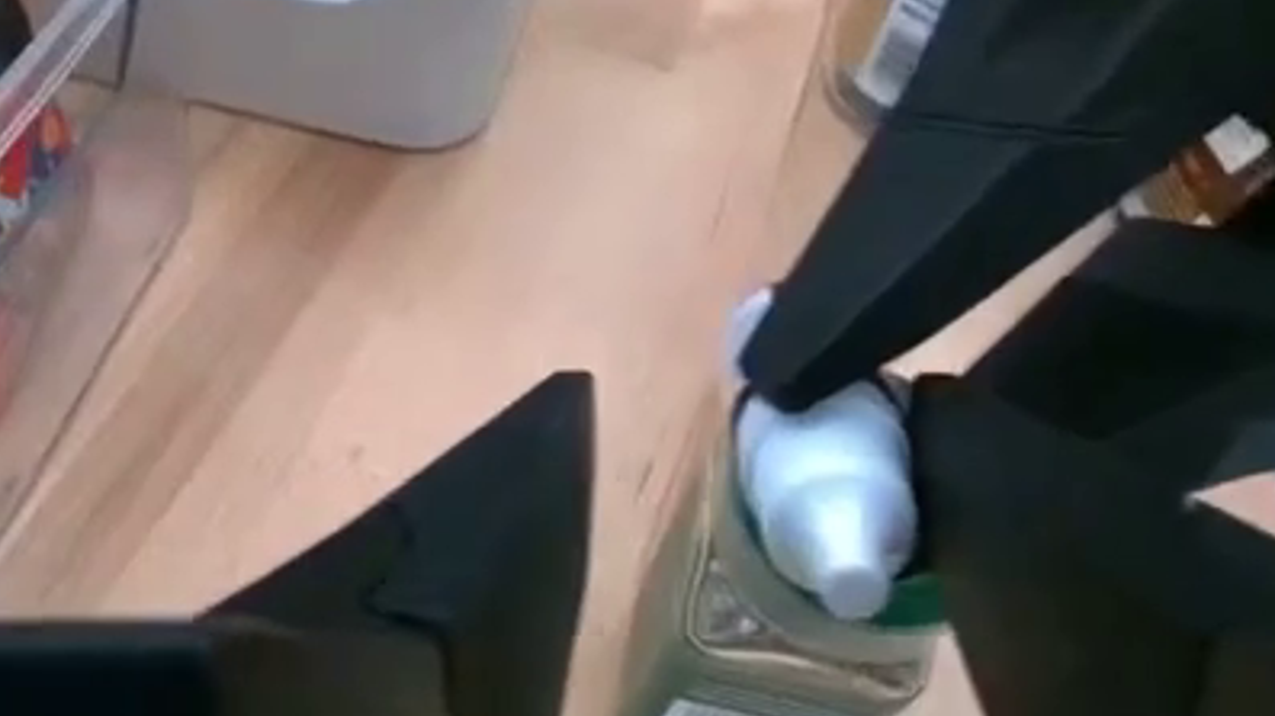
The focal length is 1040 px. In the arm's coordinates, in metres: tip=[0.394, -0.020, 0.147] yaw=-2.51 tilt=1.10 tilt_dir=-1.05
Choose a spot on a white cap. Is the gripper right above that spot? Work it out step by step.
White cap: at (823, 502)
Going straight down, the gripper lands at: (760, 428)
Gap right in the picture ≈ 0.003 m
Gap up in the picture ≈ -0.012 m
Picture right, in the arm's axes = (cos(yaw), sin(yaw)) = (cos(-2.51), sin(-2.51)) = (-0.807, -0.590)
Picture up, in the arm's axes = (-sin(yaw), cos(yaw)) = (0.590, -0.807)
Move = gap right × picture right + gap up × picture up = 0.003 × (-0.807, -0.590) + (-0.012) × (0.590, -0.807) = (-0.010, 0.008) m
New position = tip + move = (0.394, -0.020) + (-0.010, 0.008) = (0.384, -0.012) m
Length of the move = √((-0.010)² + 0.008²) = 0.013 m
Lined up (within 0.02 m)? 0.013 < 0.02, so yes
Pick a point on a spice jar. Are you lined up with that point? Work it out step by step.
Spice jar: at (759, 656)
Going straight down, the gripper lands at: (760, 428)
Gap right in the picture ≈ 0.020 m
Gap up in the picture ≈ 0.003 m
Picture right, in the arm's axes = (cos(yaw), sin(yaw)) = (cos(-2.51), sin(-2.51)) = (-0.807, -0.590)
Picture up, in the arm's axes = (-sin(yaw), cos(yaw)) = (0.590, -0.807)
Move = gap right × picture right + gap up × picture up = 0.020 × (-0.807, -0.590) + 0.003 × (0.590, -0.807) = (-0.014, -0.014) m
New position = tip + move = (0.394, -0.020) + (-0.014, -0.014) = (0.380, -0.034) m
Length of the move = √((-0.014)² + (-0.014)²) = 0.01980 m
Lined up (within 0.02 m)? 0.01980 < 0.02, so yes
